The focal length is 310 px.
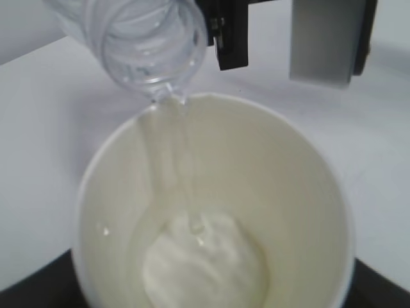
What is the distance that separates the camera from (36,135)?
0.831 feet

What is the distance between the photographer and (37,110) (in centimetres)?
27.5

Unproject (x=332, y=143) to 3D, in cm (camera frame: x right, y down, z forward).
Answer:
(10.0, -0.2, 25.2)

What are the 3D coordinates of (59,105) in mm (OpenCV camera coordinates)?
(-131, -36, 282)

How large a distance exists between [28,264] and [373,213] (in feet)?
0.69

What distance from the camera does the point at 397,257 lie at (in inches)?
7.36

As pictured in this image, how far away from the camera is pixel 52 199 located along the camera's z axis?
0.21 meters

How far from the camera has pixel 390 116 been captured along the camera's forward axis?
0.28 m

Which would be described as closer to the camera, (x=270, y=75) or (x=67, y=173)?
(x=67, y=173)

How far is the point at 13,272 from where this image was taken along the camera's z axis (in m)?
0.17

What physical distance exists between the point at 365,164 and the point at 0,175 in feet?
0.86

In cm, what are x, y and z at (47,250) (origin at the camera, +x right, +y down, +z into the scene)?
(-9.2, 6.1, 18.4)

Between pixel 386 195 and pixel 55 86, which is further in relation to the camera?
pixel 55 86

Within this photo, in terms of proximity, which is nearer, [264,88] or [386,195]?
[386,195]

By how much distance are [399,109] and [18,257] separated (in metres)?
0.31

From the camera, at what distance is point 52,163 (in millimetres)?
232

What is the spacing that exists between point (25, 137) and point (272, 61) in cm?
24.7

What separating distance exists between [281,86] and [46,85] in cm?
22.6

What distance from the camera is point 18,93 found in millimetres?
292

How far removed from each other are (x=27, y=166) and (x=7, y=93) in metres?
0.10

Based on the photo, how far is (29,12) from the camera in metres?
0.38
